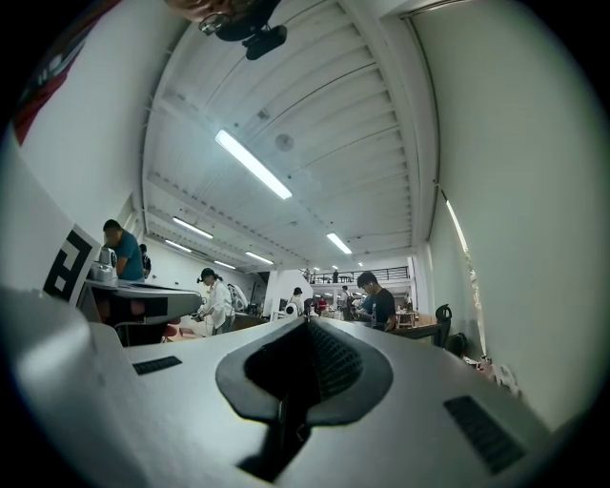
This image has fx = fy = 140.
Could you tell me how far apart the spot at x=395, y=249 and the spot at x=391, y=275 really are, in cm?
about 99 cm
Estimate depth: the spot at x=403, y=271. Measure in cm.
about 441 cm
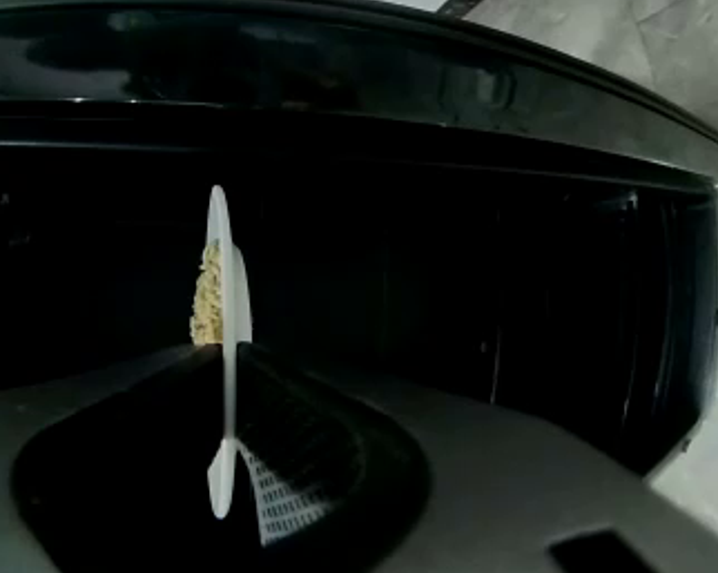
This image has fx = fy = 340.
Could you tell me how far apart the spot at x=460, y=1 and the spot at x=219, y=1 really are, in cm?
about 115 cm
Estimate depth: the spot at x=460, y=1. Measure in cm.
about 85 cm
